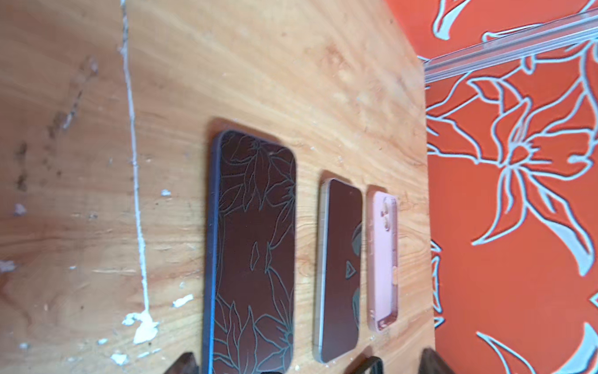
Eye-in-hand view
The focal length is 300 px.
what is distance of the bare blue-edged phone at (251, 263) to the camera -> 183 mm.
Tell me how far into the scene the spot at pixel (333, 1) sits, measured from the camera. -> 315 mm.
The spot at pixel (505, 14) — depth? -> 526 mm.
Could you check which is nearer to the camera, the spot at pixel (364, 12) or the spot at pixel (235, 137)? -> The spot at pixel (235, 137).
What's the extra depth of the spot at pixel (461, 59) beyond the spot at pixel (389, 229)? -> 255 mm.
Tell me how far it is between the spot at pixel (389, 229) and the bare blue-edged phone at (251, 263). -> 240 mm.
